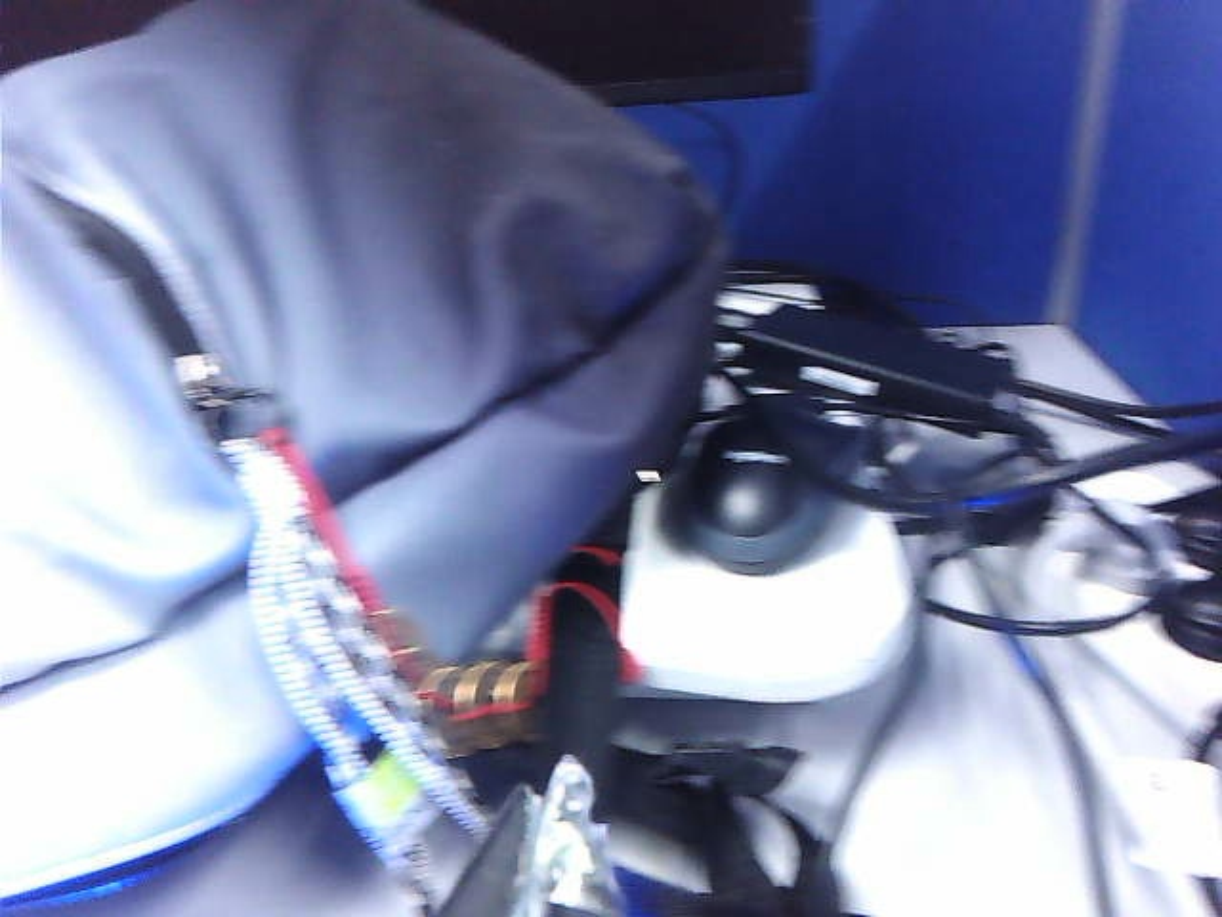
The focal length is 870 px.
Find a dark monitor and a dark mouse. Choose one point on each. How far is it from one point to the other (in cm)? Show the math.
Dark monitor: pixel (634, 52), depth ≈ 50.2 cm
Dark mouse: pixel (739, 507), depth ≈ 30.9 cm
Difference across the image ≈ 25.3 cm
Depth difference = 50.2 - 30.9 = 19.3 cm
Total distance = sqrt(difference across the image^2 + depth difference^2) = sqrt(25.3^2 + 19.3^2) = 31.8 cm
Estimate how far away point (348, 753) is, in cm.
23.3
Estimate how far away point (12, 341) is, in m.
0.271
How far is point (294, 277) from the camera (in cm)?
28.4
